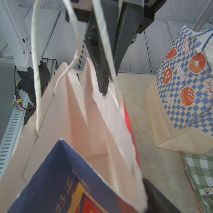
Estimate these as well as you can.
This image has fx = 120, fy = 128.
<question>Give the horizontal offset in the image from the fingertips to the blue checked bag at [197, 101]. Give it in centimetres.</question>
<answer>right: 25.0</answer>
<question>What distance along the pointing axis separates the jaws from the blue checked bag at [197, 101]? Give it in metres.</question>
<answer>0.199</answer>
